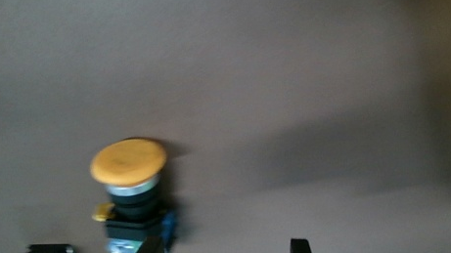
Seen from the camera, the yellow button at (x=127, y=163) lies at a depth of 0.202 m.
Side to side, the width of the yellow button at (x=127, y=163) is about 0.038 m.
